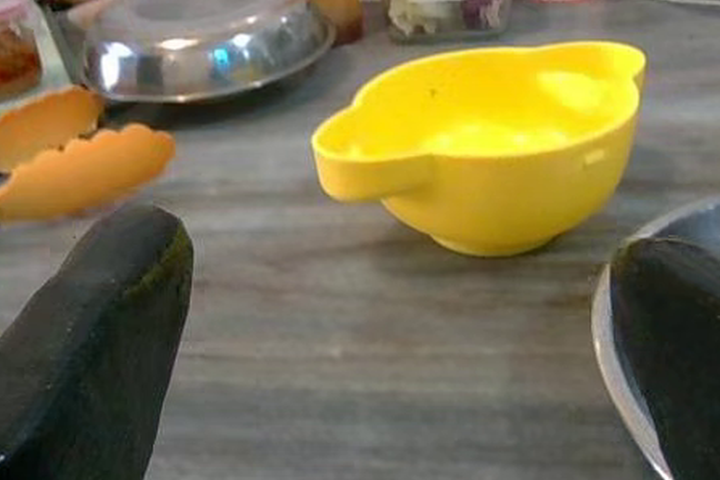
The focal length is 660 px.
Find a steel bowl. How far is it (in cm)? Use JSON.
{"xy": [195, 39], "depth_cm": 39.7}
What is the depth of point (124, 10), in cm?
44.0
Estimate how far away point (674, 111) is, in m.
0.34
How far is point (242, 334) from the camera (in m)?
0.23
